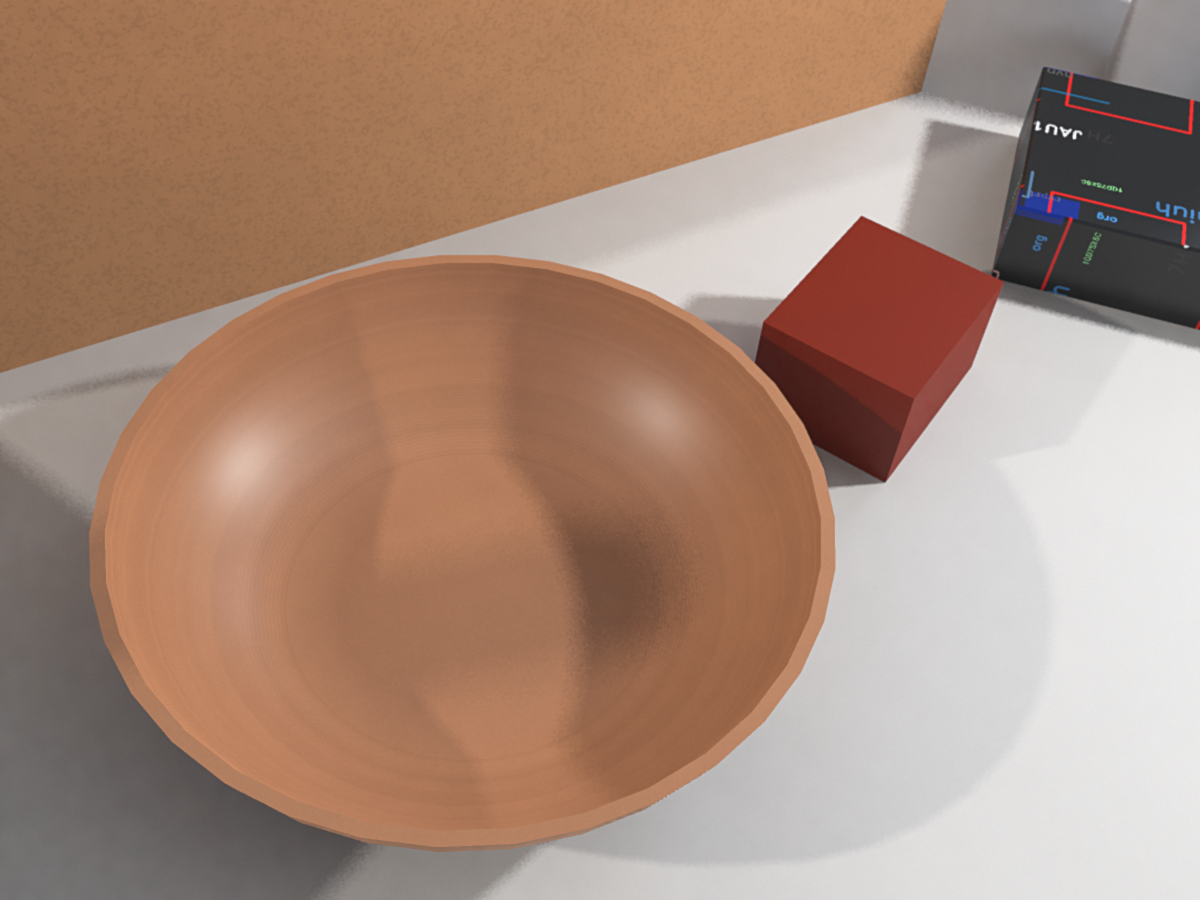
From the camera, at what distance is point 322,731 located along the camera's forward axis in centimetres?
28.6

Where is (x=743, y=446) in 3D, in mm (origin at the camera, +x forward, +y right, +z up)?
(320, 33, 1)

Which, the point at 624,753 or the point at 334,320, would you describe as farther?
the point at 334,320

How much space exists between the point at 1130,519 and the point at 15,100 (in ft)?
0.924

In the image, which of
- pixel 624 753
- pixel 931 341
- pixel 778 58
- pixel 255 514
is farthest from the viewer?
pixel 778 58

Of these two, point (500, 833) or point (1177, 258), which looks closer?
point (500, 833)

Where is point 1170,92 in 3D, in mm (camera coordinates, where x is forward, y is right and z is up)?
(439, 181, 114)

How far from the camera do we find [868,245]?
0.360m

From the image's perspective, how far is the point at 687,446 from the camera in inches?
12.99

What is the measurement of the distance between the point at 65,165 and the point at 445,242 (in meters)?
0.110

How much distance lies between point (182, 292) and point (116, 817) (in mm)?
145

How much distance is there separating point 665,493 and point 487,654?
0.059 m

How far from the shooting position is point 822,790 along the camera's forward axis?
29.3 cm

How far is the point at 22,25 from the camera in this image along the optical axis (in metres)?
0.294

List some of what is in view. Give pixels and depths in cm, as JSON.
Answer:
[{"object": "block", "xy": [876, 343], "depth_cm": 33.7}]

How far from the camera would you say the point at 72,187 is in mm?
328

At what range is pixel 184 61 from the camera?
1.046ft

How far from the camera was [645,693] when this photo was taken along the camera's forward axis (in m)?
0.297
